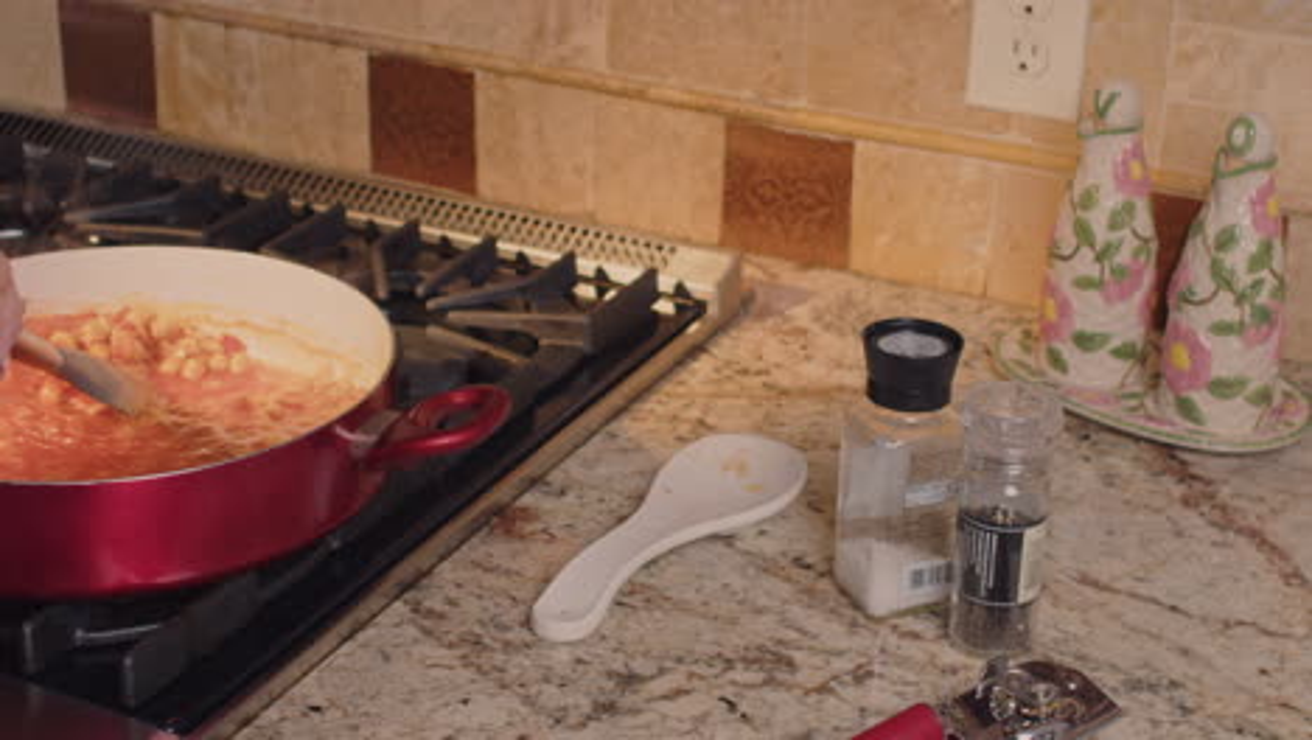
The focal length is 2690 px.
the pepper grinder depth: 1.4 m.
the ceramic canister at (1229, 295) range from camera: 1.5 m.
physical length of the ceramic canister at (1229, 295): 0.2 m.
